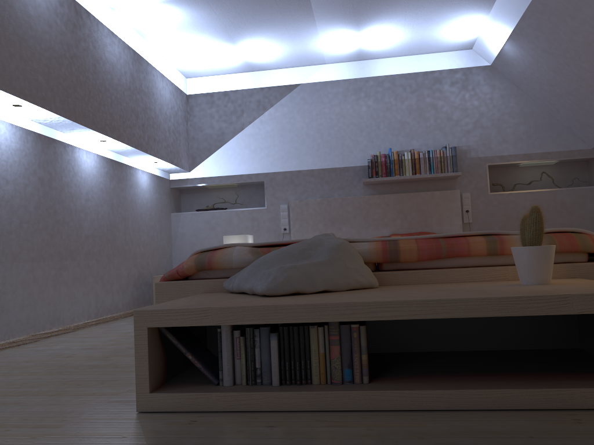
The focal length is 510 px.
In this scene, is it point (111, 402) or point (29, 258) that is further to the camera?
point (29, 258)

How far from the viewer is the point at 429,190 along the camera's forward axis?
5.04 m

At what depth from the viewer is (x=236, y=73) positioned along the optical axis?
5390mm

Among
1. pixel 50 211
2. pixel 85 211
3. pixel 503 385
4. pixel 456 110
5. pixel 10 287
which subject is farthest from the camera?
pixel 456 110

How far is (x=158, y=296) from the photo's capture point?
2.22 m

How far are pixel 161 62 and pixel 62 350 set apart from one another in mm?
3001

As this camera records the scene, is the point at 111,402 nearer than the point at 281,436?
No

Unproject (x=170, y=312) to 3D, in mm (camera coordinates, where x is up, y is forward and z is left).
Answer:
(-268, 1538, 377)

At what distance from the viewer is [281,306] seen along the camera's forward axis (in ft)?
4.89

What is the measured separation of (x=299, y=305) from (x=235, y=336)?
252 mm

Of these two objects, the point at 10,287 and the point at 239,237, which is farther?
the point at 239,237

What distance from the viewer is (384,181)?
4940mm

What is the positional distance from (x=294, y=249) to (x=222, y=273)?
17.7 inches

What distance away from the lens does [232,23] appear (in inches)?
167

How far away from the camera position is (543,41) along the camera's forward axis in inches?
159

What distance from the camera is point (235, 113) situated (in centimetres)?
538

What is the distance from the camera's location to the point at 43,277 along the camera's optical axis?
3.26 m

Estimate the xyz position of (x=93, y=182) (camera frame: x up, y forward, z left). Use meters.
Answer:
(0.30, 3.92, 1.55)

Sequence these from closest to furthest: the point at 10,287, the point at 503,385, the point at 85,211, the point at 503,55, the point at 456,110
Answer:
1. the point at 503,385
2. the point at 10,287
3. the point at 85,211
4. the point at 503,55
5. the point at 456,110

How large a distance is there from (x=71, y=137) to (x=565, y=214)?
4.34 metres

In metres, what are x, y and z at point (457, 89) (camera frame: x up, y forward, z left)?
(1.31, 5.06, -1.58)

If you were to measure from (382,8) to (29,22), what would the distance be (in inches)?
101

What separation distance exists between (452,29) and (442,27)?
0.36ft
